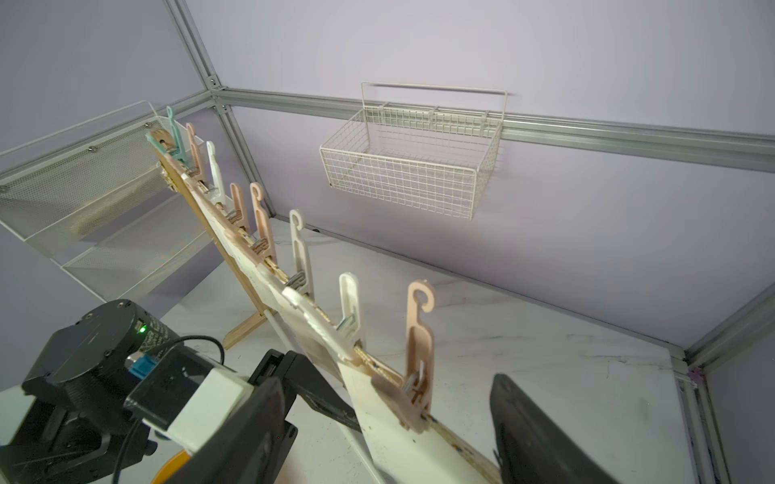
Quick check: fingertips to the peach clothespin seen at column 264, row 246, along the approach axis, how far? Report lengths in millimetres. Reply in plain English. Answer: Along the tool axis, the peach clothespin seen at column 264, row 246 sits beyond the tool tip by 140 millimetres.
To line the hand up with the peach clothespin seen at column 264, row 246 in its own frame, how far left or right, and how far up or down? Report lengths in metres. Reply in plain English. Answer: The sideways and vertical offset from the gripper's axis to the peach clothespin seen at column 264, row 246 is 0.102 metres to the left and 0.022 metres down.
